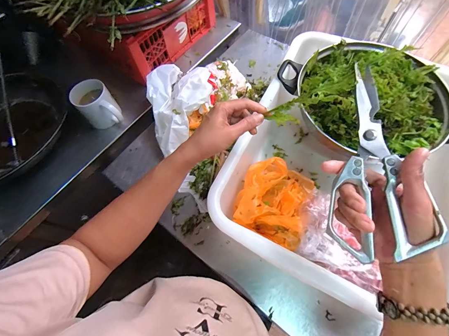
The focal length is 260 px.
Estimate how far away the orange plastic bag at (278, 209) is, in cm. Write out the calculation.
Edges: (237, 194), (305, 228)
Real span ~ 14.3 cm
Apparent span = sqrt((305 - 237)**2 + (228 - 194)**2) = 76 px
Distance = focal length * real span / apparent span = 260 * 14.3 / 76 = 48.9 cm
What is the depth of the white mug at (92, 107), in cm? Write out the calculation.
Edges: (80, 82), (110, 127)
Real span ~ 13.0 cm
Apparent span = sqrt((110 - 80)**2 + (127 - 82)**2) = 54 px
Distance = focal length * real span / apparent span = 260 * 13.0 / 54 = 62.6 cm
